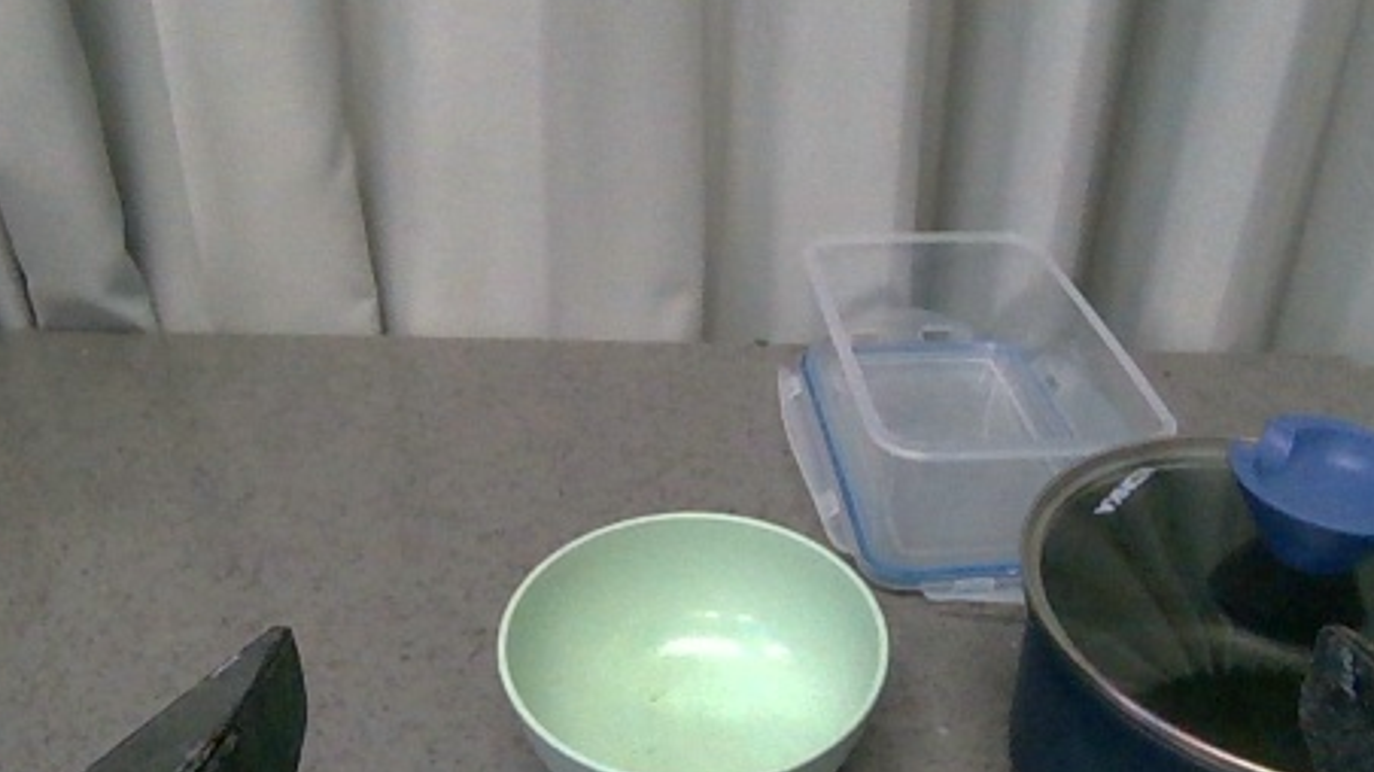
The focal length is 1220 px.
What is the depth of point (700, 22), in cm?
64.0
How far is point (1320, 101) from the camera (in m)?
0.66
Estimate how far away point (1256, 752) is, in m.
0.33
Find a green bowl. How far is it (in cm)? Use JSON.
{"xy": [691, 658], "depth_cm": 48.0}
